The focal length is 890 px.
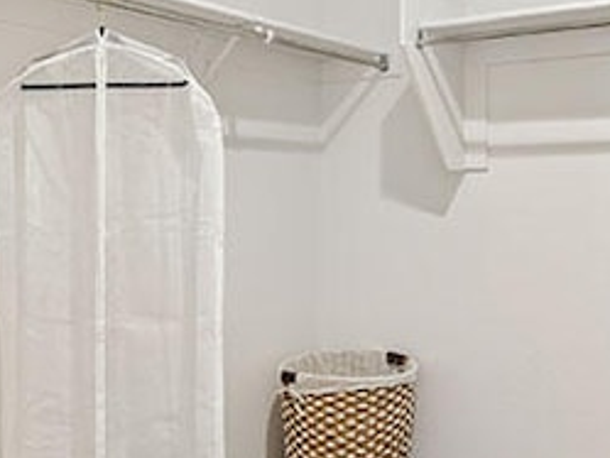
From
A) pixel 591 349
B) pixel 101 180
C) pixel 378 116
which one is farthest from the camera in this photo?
pixel 378 116

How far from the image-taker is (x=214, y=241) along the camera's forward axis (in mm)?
1913

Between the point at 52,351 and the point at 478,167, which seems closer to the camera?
the point at 52,351

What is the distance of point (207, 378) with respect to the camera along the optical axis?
191 centimetres

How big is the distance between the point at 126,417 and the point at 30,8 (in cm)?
93

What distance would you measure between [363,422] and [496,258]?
1.95 ft

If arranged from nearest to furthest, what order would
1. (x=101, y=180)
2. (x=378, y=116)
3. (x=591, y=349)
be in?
(x=101, y=180)
(x=591, y=349)
(x=378, y=116)

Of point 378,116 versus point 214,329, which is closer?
point 214,329

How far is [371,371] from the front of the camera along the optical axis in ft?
9.03

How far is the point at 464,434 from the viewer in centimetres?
259

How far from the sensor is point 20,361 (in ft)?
6.31

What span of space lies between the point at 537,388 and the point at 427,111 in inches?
33.1

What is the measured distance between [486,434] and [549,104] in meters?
0.97

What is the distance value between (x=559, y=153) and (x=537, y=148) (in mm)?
68

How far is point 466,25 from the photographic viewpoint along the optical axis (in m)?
2.29

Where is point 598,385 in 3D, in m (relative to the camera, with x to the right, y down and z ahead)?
(0.80, 0.43, 2.31)

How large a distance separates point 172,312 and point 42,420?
335mm

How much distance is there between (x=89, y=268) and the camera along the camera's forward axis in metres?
1.93

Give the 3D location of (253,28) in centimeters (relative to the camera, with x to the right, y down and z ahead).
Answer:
(-12, -51, 231)

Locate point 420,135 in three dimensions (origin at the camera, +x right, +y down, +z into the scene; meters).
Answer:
(0.35, -0.28, 2.66)

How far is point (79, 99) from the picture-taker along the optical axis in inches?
76.4

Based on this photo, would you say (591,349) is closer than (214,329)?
No

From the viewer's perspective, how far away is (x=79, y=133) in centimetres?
194
